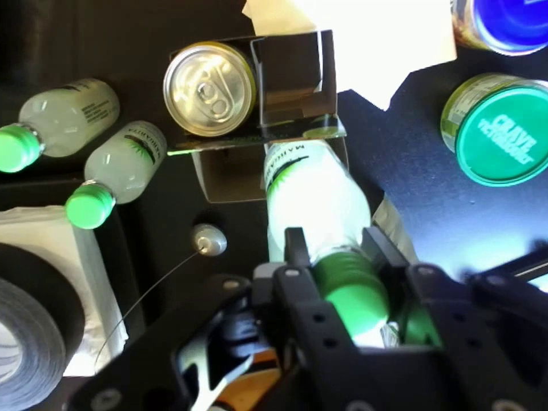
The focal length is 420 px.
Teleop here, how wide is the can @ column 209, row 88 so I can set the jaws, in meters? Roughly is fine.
Roughly 0.06 meters.
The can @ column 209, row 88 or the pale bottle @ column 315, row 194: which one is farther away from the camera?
The can, by depth.
